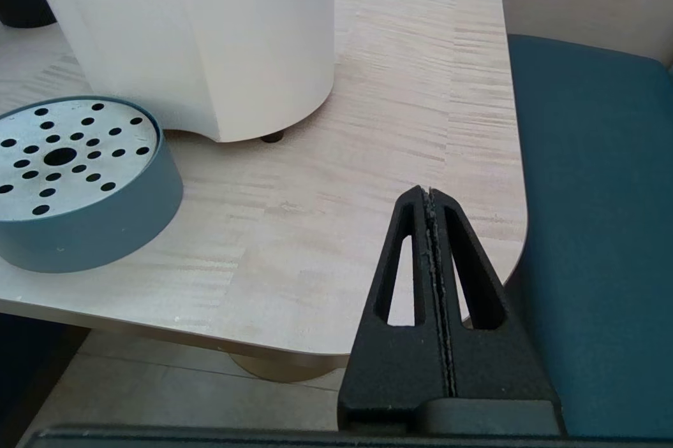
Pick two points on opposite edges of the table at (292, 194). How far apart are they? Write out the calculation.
Physical size ≈ 42.4 cm
Edge pixels: (32, 317), (512, 91)
Apparent size = √((512 - 32)² + (317 - 91)²) = 531 px
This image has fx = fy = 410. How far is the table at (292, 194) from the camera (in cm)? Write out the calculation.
Depth = focal length · physical size / apparent size = 410 · 42.4 / 531 = 32.7 cm
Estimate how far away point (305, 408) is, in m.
0.884
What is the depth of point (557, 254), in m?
0.649
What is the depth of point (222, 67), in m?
0.286
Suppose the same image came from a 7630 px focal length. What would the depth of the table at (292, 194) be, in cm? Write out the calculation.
Depth = focal length · physical size / apparent size = 7630 · 42.4 / 531 = 609.3 cm
